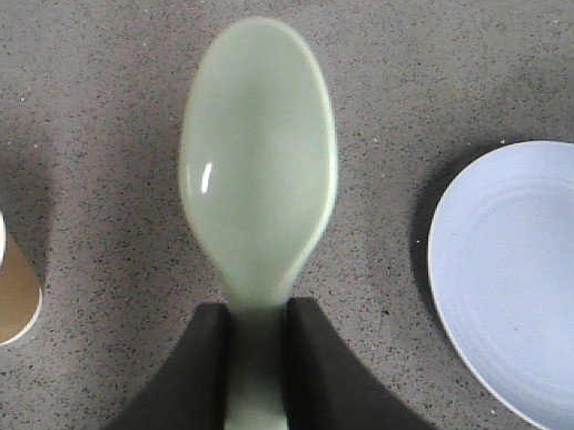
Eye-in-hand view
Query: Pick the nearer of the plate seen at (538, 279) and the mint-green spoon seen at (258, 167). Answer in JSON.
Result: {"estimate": "mint-green spoon"}
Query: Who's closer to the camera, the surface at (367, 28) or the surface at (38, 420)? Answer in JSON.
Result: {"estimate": "surface at (38, 420)"}
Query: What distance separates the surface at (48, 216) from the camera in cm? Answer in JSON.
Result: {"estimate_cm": 40.0}
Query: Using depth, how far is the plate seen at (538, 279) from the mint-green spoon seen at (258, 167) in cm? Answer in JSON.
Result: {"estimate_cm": 36.0}
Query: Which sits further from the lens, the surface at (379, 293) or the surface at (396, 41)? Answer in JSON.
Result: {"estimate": "surface at (396, 41)"}
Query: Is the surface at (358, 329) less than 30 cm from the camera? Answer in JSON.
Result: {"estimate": false}
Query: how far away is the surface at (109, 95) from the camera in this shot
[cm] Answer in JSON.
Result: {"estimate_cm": 44.5}
